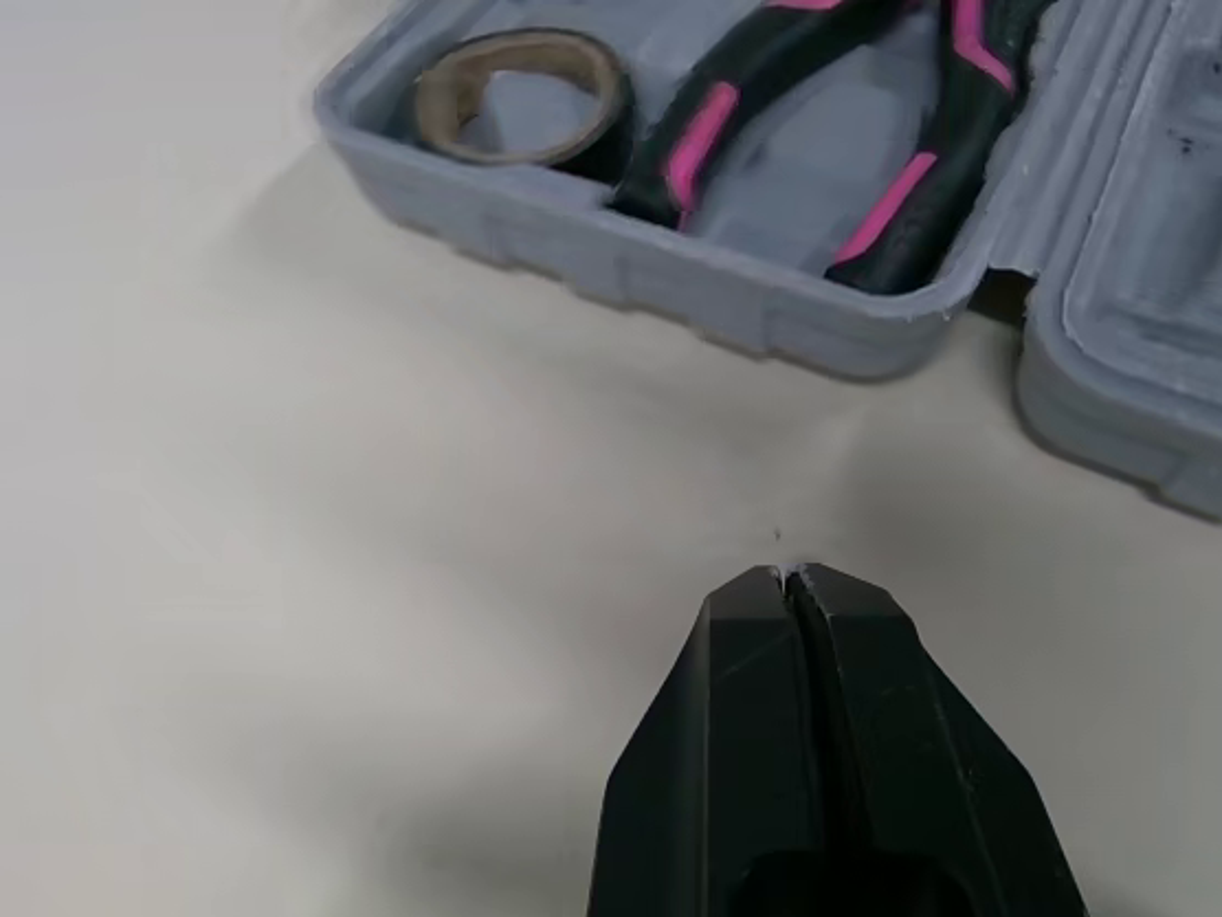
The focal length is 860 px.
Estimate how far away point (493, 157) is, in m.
0.152
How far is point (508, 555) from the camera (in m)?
0.127
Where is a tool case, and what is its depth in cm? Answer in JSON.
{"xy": [1194, 188], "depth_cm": 14.7}
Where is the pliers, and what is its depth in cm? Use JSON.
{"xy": [783, 42], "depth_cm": 15.9}
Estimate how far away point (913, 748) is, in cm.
6.4
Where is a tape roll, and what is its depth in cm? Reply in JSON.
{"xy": [451, 86], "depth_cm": 16.5}
